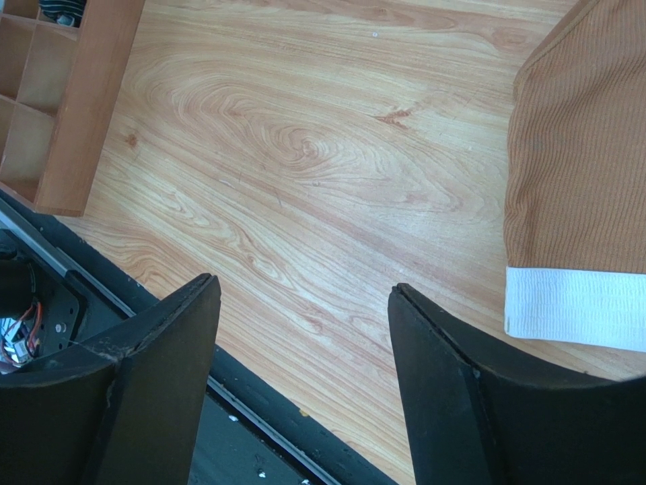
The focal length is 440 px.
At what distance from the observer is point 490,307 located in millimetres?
242

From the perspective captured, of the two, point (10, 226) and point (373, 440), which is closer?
point (373, 440)

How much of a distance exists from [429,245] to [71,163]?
1.153ft

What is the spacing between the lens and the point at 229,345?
332 millimetres

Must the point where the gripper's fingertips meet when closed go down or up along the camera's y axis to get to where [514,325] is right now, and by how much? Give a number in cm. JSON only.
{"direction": "down", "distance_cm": 2.6}

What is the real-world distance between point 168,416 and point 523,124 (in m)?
0.21

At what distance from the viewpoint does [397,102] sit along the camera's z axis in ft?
0.91

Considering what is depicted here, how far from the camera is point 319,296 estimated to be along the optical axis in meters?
0.30

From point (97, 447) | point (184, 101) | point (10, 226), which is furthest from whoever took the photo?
point (10, 226)

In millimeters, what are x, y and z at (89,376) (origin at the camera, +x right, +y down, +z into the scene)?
(-36, 21, 65)

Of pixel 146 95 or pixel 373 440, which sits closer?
pixel 373 440

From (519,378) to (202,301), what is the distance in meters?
0.09

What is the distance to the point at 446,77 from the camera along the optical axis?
262 mm

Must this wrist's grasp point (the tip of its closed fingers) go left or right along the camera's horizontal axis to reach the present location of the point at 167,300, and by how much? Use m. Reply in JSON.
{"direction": "left", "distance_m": 0.036}

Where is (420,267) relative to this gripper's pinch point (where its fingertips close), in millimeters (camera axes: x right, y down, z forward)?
(66, -2, 114)

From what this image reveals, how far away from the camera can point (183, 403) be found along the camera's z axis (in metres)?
0.11

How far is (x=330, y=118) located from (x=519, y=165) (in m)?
0.13

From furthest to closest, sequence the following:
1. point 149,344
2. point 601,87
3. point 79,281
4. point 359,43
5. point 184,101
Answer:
point 79,281 > point 184,101 > point 359,43 > point 601,87 > point 149,344

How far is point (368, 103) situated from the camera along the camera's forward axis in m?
0.29

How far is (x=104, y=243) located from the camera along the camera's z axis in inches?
16.43

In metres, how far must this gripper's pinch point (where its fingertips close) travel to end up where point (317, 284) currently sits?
0.15

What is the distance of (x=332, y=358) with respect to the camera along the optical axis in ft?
0.94

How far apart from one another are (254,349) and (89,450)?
0.858ft

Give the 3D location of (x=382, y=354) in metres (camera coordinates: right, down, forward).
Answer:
(0.037, 0.070, 0.272)

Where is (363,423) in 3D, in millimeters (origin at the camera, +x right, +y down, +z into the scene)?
(25, 114, 275)

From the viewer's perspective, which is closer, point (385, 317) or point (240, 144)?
point (385, 317)

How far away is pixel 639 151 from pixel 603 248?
1.87 inches
